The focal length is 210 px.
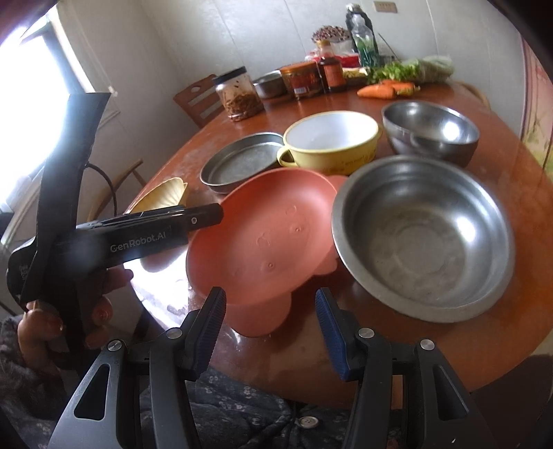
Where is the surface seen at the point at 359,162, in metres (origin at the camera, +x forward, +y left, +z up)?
(0.195, -0.088, 0.074)

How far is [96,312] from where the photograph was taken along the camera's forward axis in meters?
0.105

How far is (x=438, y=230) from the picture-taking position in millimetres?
146

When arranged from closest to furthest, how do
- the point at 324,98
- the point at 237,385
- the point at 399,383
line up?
1. the point at 399,383
2. the point at 237,385
3. the point at 324,98

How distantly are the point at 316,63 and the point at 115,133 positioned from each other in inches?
41.21

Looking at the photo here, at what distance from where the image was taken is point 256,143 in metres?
0.340

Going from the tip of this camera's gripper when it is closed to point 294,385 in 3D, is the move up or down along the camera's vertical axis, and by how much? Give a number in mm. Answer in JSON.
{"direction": "down", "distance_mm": 64}

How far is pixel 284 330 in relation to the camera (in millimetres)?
146

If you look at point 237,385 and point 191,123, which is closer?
point 237,385

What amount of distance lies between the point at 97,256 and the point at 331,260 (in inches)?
5.56

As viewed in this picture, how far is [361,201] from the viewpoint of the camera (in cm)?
16.0

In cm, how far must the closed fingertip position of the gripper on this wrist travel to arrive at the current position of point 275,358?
5.1

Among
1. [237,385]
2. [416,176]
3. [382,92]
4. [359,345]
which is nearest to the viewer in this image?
[359,345]

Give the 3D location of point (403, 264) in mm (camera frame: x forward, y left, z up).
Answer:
(144, -103, -22)

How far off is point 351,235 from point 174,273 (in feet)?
0.626

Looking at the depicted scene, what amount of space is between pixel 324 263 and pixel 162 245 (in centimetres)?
10.3

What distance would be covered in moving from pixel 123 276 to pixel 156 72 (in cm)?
150.0

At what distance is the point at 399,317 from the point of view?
12.3 centimetres

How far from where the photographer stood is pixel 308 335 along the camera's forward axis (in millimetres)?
138

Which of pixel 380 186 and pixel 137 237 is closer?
pixel 137 237

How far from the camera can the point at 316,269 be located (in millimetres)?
139

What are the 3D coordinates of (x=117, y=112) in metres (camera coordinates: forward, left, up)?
(0.783, 0.847, 0.678)

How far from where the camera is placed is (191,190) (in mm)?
329

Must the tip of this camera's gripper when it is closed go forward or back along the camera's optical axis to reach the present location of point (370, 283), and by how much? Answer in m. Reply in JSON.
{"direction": "back", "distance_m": 0.025}

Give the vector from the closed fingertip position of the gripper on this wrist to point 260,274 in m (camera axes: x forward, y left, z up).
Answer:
(0.050, 0.011, 0.004)

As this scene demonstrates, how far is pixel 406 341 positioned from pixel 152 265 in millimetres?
283

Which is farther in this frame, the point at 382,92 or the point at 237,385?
the point at 382,92
